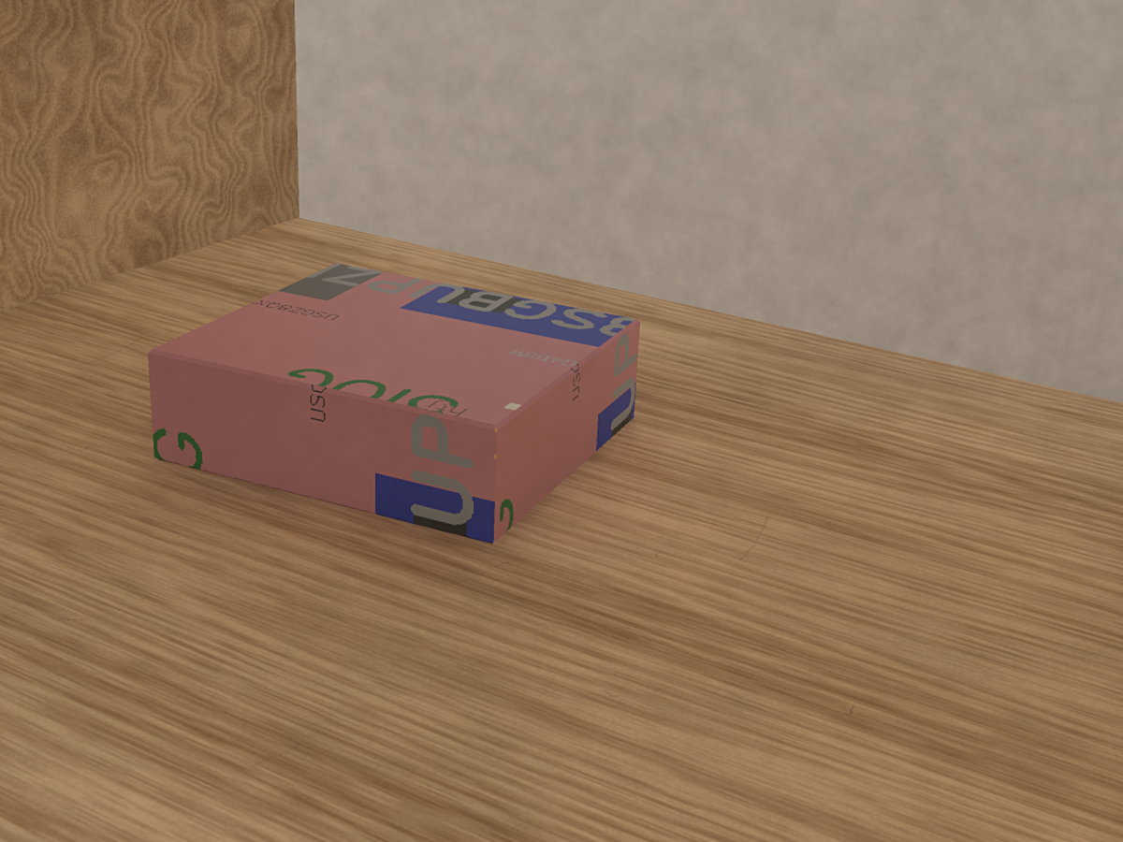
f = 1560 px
Quick one: depth of the spot at (769, 308) (meters)? Digits only.
Answer: 3.16
Quick one: depth of the box seen at (397, 397) (meters)? Digits only.
Answer: 0.33
Quick one: depth of the spot at (1050, 348) (meters)? Digits only.
Answer: 3.18
Quick one: depth of the spot at (349, 142) (meters)? Digits only.
Answer: 3.05
Quick one: depth of the spot at (243, 297) (meters)? Digits only.
Answer: 0.47
Quick one: depth of the spot at (870, 118) (meters)? Digits only.
Answer: 3.01
quick q: the spot at (382, 513) under 0.2 m from the cam?
Answer: no
